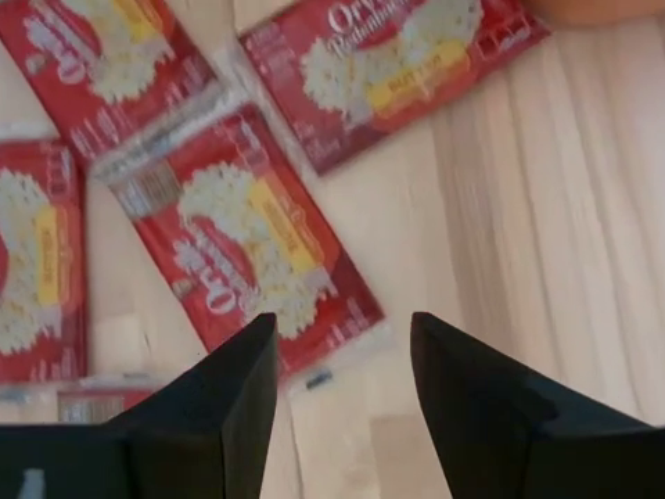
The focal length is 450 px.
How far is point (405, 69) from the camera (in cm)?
26.7
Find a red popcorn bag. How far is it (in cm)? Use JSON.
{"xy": [7, 244], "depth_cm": 28.5}
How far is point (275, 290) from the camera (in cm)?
26.8
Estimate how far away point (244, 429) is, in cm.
7.0
